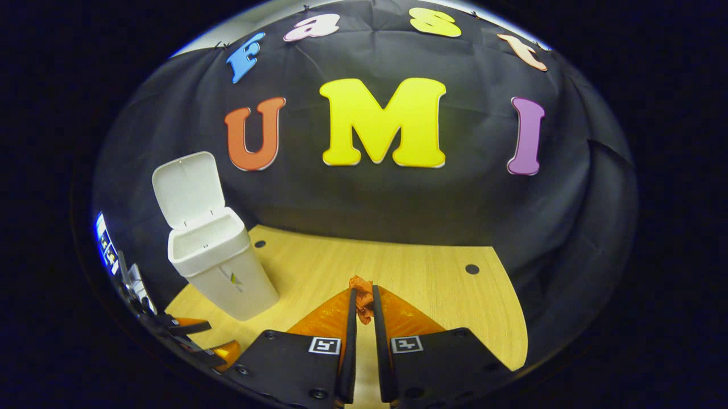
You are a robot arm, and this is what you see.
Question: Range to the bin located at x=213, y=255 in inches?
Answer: 9.8 inches

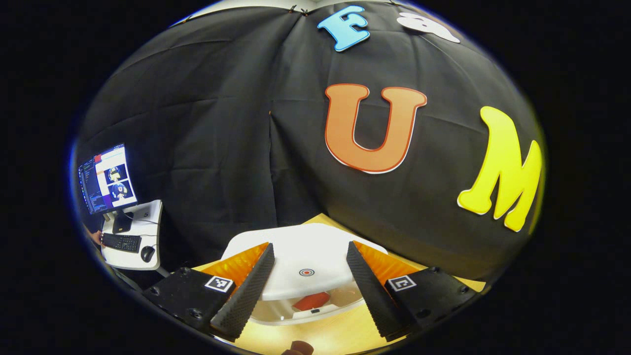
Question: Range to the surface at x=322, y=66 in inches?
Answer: 16.5 inches

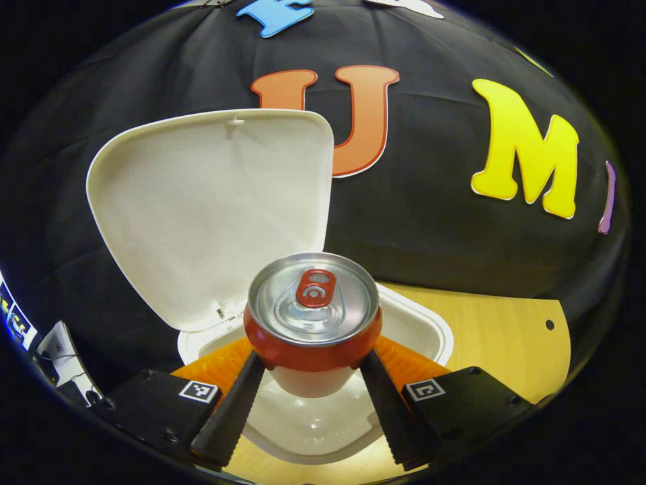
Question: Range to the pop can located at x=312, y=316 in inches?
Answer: 3.5 inches

